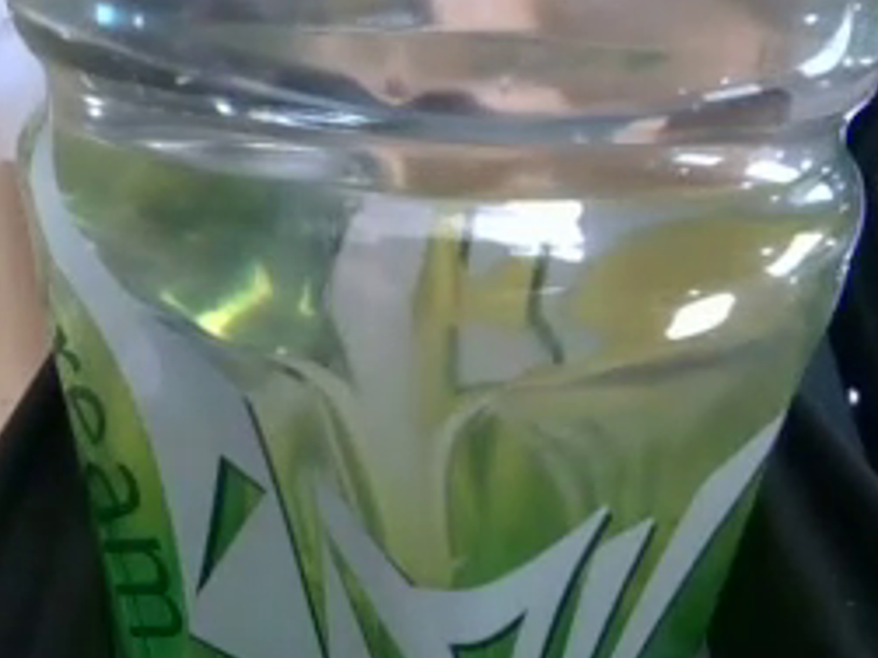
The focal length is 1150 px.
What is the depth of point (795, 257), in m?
0.079
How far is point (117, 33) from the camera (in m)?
0.076
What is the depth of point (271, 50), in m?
0.075
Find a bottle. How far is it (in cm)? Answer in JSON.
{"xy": [473, 274], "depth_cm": 7.4}
